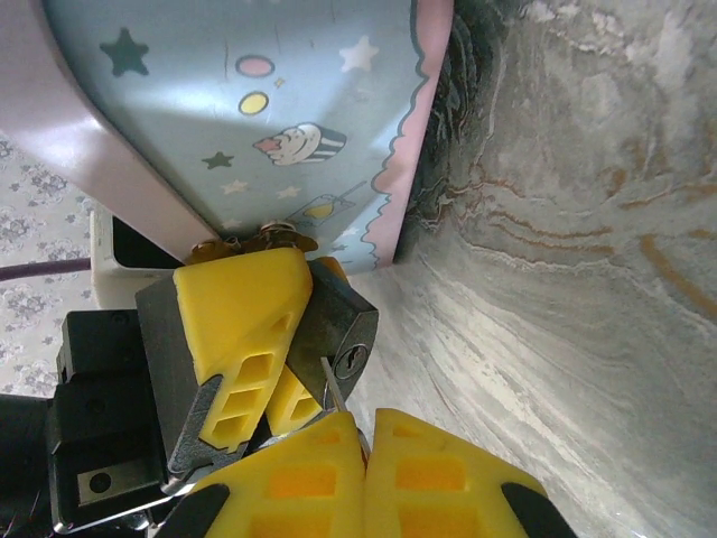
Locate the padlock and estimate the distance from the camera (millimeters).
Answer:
[338, 319], 123 millimeters

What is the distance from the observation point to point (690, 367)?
0.219 ft

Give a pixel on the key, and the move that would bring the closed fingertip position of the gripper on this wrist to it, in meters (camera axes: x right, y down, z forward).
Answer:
[333,387], offset (-0.008, -0.003, 0.025)

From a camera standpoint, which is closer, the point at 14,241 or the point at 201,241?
the point at 201,241

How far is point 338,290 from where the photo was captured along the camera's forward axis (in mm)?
125

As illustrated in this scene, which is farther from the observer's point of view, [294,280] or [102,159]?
[294,280]

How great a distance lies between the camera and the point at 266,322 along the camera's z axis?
11.8cm

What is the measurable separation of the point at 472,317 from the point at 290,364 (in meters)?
0.059

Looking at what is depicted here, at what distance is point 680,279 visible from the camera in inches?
2.59

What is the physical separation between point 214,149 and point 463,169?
0.231ft

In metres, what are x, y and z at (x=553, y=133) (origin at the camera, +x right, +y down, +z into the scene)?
(0.039, -0.027, 0.087)

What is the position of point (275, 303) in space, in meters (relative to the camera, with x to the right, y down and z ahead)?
(-0.023, 0.009, 0.119)

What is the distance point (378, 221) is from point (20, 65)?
104 millimetres

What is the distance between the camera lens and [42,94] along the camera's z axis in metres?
0.070

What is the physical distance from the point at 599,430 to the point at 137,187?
11.1 centimetres

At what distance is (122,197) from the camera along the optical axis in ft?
0.314

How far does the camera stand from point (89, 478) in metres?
0.136

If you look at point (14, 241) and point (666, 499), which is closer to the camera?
point (666, 499)

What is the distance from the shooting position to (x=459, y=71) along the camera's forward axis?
11.8 cm
